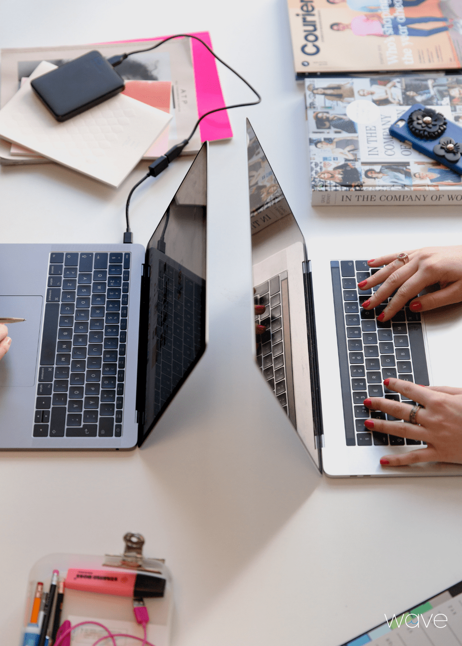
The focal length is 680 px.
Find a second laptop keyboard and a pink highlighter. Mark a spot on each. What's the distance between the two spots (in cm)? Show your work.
Second laptop keyboard: at (82, 346), depth ≈ 89.5 cm
Pink highlighter: at (116, 583), depth ≈ 75.4 cm
Offset in the image plane ≈ 26.6 cm
Depth offset = 89.5 - 75.4 = 14.1 cm
Distance = √(offset in the image plane² + depth offset²) = √(26.6² + 14.1²) = 30.1 cm
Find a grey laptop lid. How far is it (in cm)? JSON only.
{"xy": [283, 302], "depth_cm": 84.2}
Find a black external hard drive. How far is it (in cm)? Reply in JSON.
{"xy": [77, 85], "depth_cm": 105.5}
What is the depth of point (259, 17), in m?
1.158
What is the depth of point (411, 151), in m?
1.006
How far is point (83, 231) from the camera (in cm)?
98.7
